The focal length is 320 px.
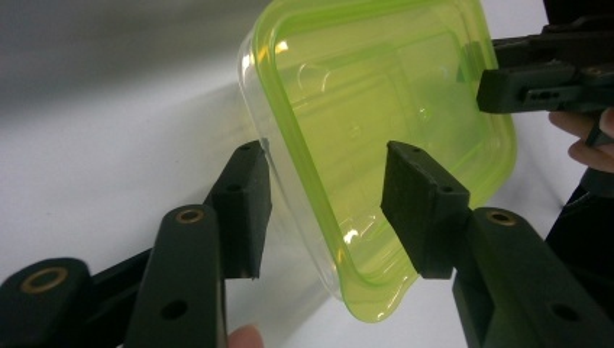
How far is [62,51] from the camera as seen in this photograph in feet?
0.341

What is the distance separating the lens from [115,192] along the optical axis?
4.32 inches

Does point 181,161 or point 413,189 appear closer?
point 413,189

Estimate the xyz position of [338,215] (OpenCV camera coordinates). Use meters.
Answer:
(0.016, 0.022, 0.167)

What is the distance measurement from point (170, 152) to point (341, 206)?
3.50 inches

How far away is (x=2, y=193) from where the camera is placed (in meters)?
0.093

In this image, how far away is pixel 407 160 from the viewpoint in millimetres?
96

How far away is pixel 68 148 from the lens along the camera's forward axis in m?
0.103

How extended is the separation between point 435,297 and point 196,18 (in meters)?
0.215

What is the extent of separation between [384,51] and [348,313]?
15.3cm

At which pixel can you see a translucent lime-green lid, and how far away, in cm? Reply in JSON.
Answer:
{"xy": [377, 109], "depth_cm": 18.7}

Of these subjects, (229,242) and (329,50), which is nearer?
(229,242)

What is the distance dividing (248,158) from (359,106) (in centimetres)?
10.3

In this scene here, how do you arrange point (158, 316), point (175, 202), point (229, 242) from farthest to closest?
point (175, 202)
point (229, 242)
point (158, 316)

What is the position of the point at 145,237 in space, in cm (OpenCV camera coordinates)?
(-5.9, 2.3, 11.4)

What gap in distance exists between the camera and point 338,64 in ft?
0.560

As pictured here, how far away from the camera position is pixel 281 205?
14.8cm

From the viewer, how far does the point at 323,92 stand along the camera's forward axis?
6.48 inches
